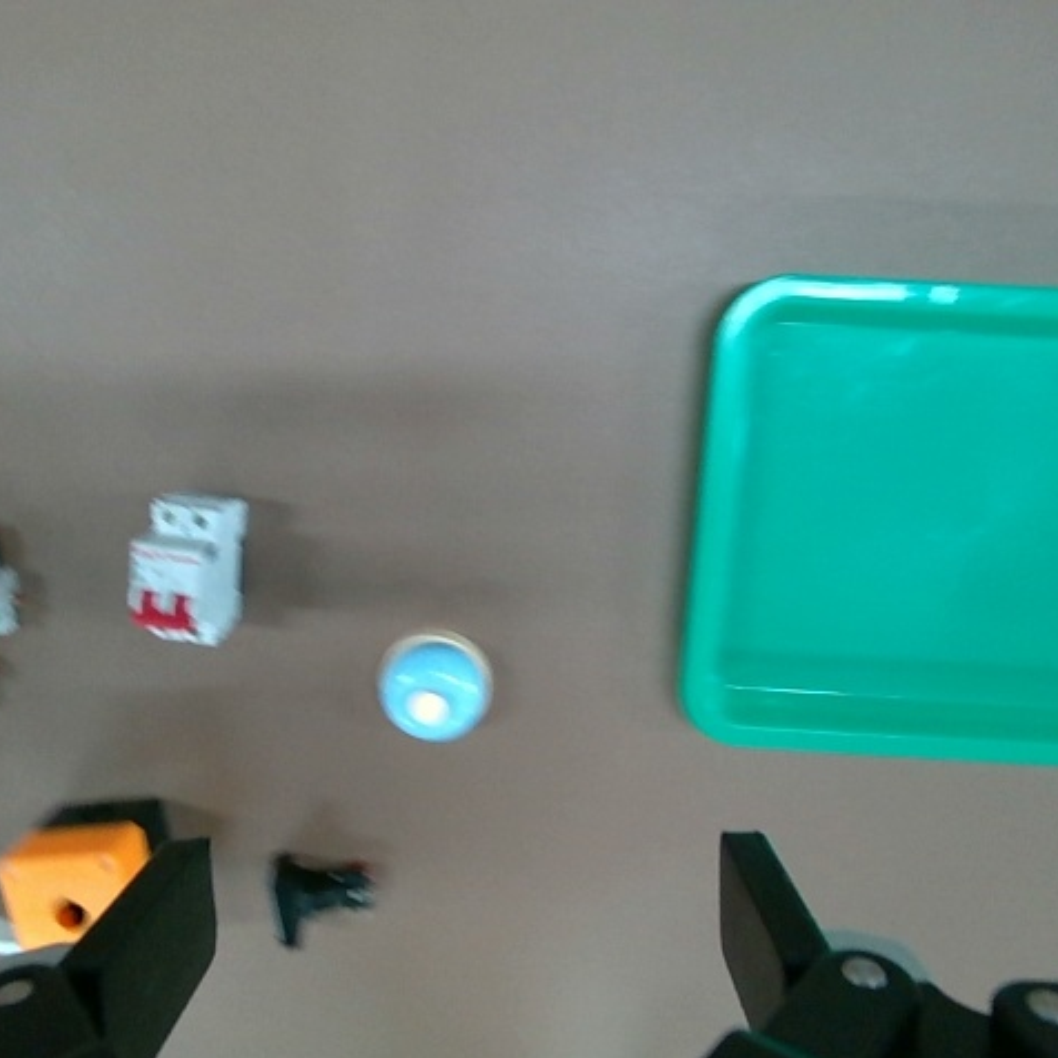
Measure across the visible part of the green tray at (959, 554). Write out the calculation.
Actual size ≈ 26.3 cm
Opposite edges: (952, 756), (978, 286)
Apparent size = √((978 − 952)² + (756 − 286)²) = 471 px
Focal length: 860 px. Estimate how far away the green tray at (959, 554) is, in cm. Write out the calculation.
Distance from the camera = focal length × actual size / apparent size = 860 × 26.3 / 471 = 48.0 cm
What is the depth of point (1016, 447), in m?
0.48
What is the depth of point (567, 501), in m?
0.49
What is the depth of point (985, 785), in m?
0.53
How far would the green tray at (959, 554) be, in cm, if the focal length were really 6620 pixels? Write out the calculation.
Distance from the camera = focal length × actual size / apparent size = 6620 × 26.3 / 471 = 369.7 cm
